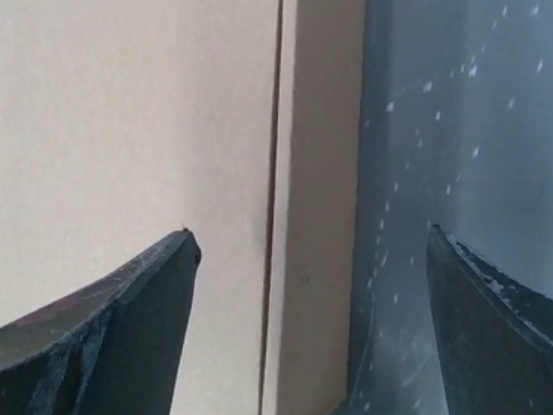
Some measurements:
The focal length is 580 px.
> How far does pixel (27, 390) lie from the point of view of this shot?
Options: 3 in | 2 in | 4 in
3 in
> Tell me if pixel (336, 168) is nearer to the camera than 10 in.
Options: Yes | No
Yes
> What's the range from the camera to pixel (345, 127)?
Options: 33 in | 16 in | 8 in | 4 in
8 in
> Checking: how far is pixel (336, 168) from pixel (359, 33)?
2 in
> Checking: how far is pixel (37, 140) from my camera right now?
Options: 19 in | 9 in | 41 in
9 in
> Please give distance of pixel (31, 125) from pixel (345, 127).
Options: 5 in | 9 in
5 in
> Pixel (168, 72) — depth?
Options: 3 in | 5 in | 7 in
7 in
